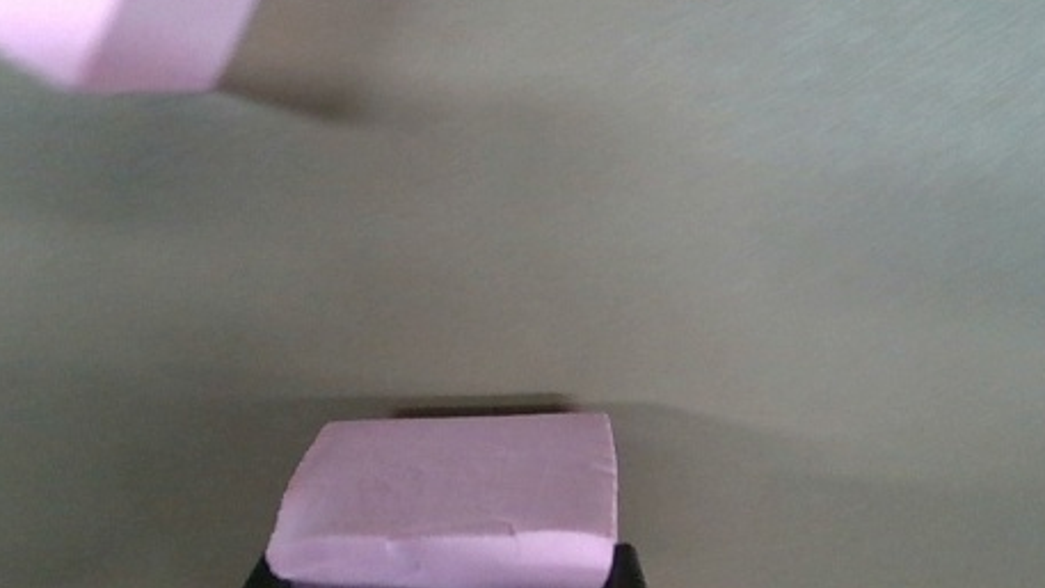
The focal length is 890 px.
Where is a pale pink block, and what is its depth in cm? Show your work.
Location: (419, 504)
Endpoints: (284, 503), (613, 503)
Span in the image = 613 − 284 = 329 px
Actual span ≈ 5.6 cm
Distance = focal length × actual span ÷ span in the image = 890 × 5.6 ÷ 329 = 15.1 cm
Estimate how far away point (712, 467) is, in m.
0.212
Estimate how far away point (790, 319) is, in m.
0.205
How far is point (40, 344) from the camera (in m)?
0.218
